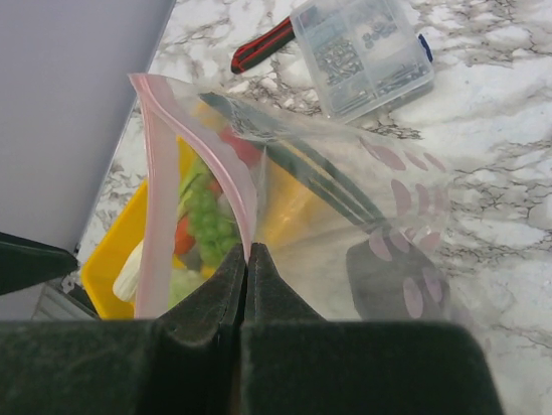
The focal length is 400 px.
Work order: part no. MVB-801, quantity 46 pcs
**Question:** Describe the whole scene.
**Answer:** A clear plastic bag with a pink edge and pink oval marks lies on a white and gray marble-patterned surface, with dark gripper parts in front of it. Behind the bag is a yellow container holding green, red and white items that look like produce. Farther back are a clear compartment box of small metallic pieces and a red and black object.

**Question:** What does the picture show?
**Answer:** A dark gripper is at the pink-edged opening of a clear plastic bag on a marble-patterned surface, with a yellow container of colorful items behind it.

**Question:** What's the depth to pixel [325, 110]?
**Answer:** Around 510mm.

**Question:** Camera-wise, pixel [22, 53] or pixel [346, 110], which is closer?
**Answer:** Pixel [346, 110].

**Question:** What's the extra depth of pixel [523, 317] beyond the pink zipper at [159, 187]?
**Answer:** Around 216mm.

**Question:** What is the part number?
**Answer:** MVB-801

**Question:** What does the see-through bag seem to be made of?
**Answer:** Thin clear plastic

